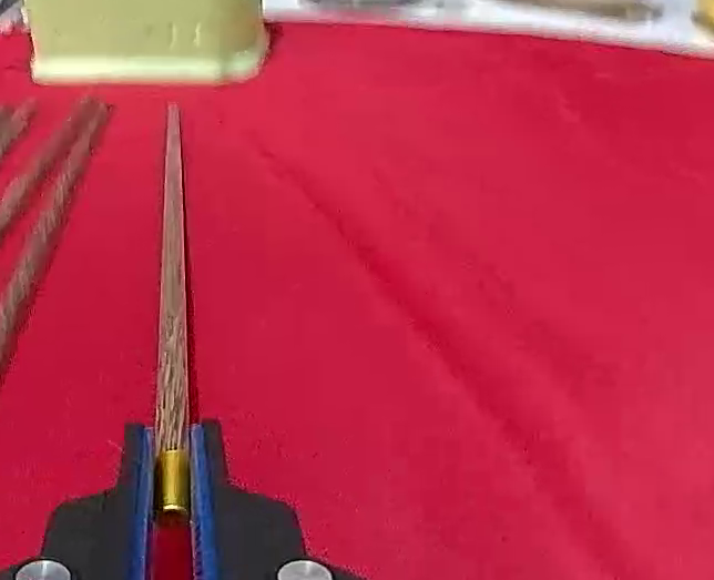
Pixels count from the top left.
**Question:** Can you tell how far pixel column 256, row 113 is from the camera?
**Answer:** 32.3 centimeters

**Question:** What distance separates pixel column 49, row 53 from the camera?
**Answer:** 35.7 centimeters

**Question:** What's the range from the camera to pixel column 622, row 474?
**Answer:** 16.7 centimeters

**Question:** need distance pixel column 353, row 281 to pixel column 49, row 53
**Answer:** 26.0 centimeters

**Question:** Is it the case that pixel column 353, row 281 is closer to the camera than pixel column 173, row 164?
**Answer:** yep

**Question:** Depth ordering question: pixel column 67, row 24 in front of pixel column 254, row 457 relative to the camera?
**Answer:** nope

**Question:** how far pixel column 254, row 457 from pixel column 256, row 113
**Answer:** 20.5 centimeters

